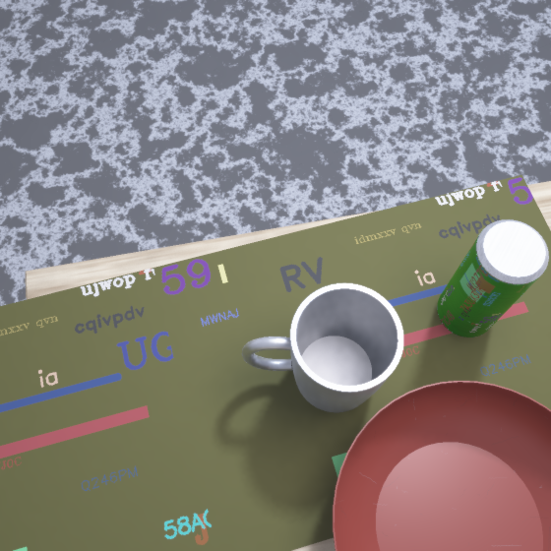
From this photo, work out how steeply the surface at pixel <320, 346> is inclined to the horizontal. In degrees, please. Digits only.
0
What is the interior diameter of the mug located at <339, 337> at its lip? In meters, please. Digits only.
0.076
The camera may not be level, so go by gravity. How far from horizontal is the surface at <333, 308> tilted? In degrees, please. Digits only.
88
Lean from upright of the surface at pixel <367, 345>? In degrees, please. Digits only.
6
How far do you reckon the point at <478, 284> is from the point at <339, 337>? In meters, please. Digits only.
0.140
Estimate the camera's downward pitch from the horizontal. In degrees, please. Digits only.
67
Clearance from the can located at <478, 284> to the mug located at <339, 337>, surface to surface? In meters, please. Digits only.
0.067
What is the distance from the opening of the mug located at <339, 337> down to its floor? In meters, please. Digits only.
0.100
